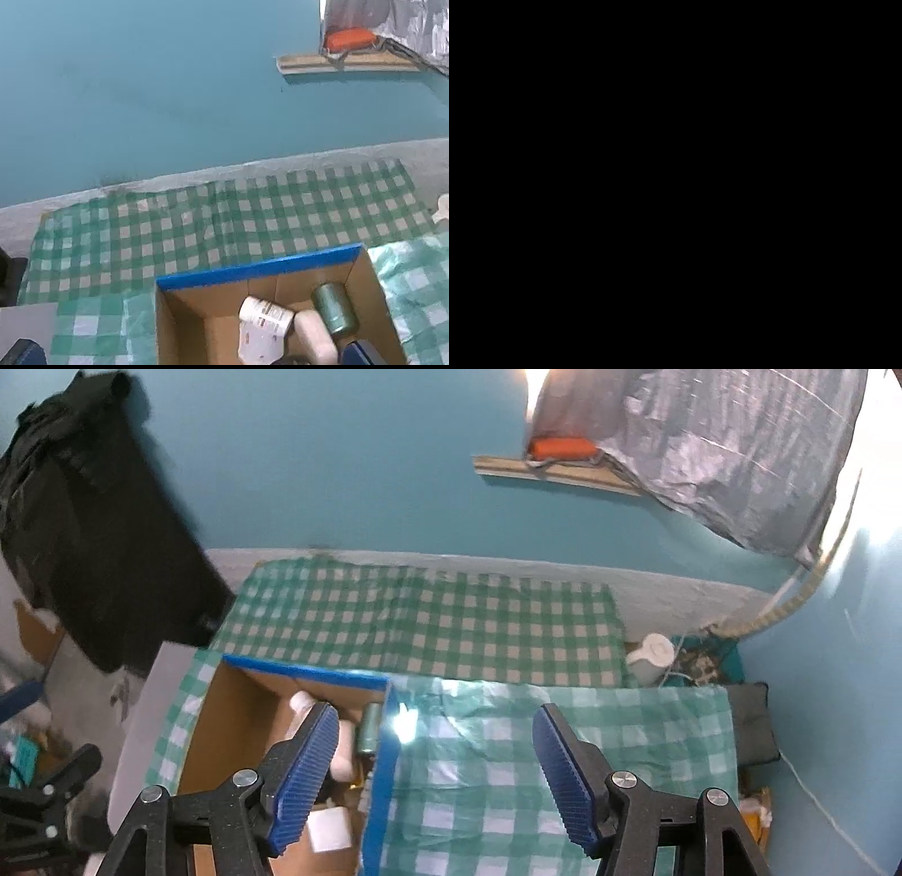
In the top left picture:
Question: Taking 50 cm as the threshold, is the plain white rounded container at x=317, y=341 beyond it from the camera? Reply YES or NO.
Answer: NO

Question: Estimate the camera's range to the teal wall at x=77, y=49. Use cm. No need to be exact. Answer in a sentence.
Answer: The range from the camera to the teal wall at x=77, y=49 is 71 cm.

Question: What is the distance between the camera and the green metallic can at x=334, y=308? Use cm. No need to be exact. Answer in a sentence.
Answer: The camera's distance to the green metallic can at x=334, y=308 comes out to 38 cm.

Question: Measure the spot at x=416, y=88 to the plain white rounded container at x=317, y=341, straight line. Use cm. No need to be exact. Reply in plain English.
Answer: Straight-line distance, the spot at x=416, y=88 to the plain white rounded container at x=317, y=341: 82 cm.

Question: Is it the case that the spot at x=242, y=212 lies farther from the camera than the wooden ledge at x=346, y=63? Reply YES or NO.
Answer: YES

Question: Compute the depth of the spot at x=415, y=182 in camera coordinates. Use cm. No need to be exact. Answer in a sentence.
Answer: The spot at x=415, y=182 has a depth from the camera of 116 cm.

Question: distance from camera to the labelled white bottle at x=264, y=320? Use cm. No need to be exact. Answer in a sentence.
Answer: Relative to the camera, the labelled white bottle at x=264, y=320 sits at a depth of 37 cm.

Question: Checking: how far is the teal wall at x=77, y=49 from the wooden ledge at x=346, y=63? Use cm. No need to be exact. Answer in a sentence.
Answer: The 3D distance between the teal wall at x=77, y=49 and the wooden ledge at x=346, y=63 comes to 61 cm.

